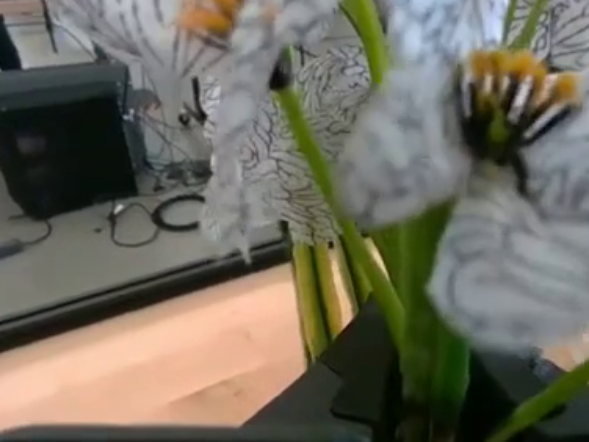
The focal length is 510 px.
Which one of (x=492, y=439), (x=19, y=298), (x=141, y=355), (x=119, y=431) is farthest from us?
(x=19, y=298)

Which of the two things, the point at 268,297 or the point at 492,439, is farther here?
the point at 268,297

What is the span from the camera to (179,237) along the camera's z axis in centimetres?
248.3

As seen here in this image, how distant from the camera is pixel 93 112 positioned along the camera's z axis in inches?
109.67

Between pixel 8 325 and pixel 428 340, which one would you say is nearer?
pixel 428 340

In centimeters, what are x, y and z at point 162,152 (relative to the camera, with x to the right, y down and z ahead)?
(-83.1, -43.4, 338.9)

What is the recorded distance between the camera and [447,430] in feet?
0.237

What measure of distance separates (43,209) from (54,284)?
787 millimetres

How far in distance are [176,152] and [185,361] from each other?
3.116 m

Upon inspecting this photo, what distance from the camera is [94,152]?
285.2 centimetres

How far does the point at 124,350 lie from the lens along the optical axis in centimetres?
42.3

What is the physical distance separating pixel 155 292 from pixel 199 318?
0.050 meters

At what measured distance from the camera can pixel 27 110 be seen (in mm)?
2614

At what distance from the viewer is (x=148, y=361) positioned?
1.351 ft

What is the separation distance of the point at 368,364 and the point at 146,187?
9.891ft

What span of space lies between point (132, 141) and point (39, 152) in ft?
1.587

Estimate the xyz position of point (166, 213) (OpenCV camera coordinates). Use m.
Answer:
(-0.639, -0.034, 2.691)

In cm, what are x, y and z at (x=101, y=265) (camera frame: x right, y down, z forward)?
(-81.4, 19.2, 227.8)

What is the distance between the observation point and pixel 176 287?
1.568ft

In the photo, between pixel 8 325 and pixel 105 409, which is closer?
pixel 105 409

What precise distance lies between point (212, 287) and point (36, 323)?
14.2cm

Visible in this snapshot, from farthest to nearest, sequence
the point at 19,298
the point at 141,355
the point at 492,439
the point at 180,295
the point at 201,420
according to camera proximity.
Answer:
1. the point at 19,298
2. the point at 180,295
3. the point at 141,355
4. the point at 201,420
5. the point at 492,439

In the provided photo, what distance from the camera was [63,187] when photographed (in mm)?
2822
